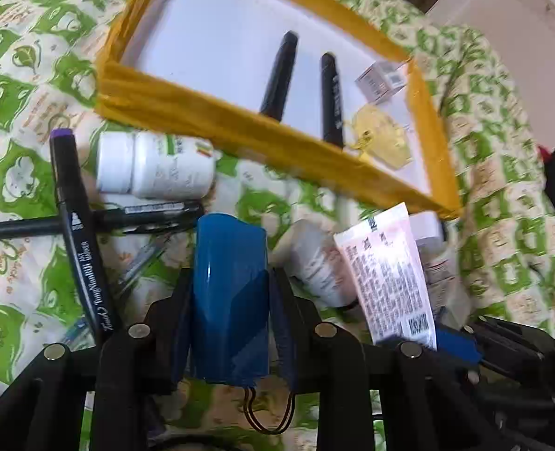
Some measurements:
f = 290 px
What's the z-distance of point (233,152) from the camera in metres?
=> 0.164 m
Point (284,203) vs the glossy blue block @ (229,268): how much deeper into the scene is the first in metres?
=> 0.077 m
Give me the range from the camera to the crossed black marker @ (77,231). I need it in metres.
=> 0.095 m
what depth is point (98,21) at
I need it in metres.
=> 0.134 m
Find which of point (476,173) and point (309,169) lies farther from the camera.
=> Point (476,173)
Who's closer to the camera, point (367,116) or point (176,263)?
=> Point (176,263)
